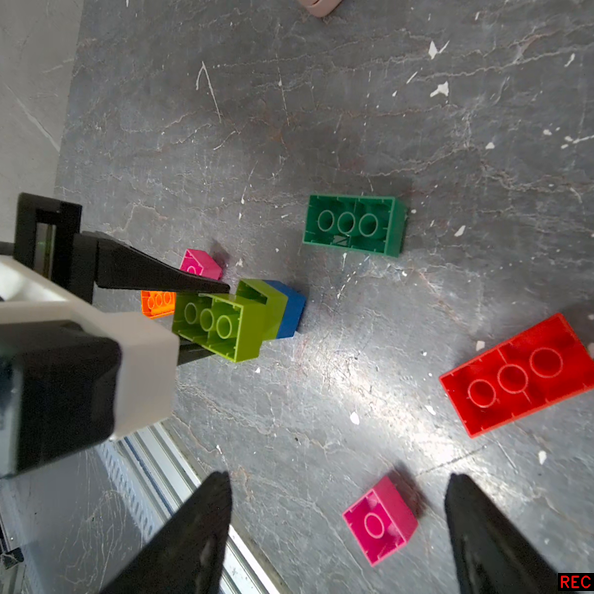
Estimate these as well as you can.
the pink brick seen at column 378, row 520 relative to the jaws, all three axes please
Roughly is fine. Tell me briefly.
Travel 1 inch to the right, 5 inches down and 3 inches forward.

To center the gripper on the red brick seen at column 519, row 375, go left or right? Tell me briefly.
Right!

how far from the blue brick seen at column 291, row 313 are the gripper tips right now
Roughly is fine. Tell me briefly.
Something like 6 inches.

